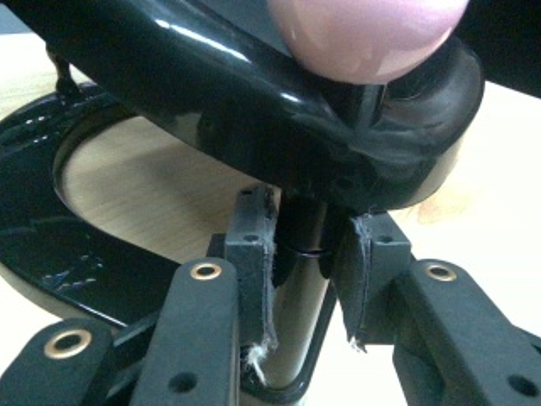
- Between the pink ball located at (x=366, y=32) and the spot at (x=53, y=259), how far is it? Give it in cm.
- Around 15.2 centimeters, point to point.
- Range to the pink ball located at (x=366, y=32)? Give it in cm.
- Around 5.4 centimeters.
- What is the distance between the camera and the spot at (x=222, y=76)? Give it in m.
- Maybe 0.066 meters.
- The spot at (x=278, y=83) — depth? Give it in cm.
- Approximately 6.6 centimeters.
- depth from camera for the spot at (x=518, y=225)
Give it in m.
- That's 0.238 meters.
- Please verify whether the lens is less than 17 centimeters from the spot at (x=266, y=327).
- Yes
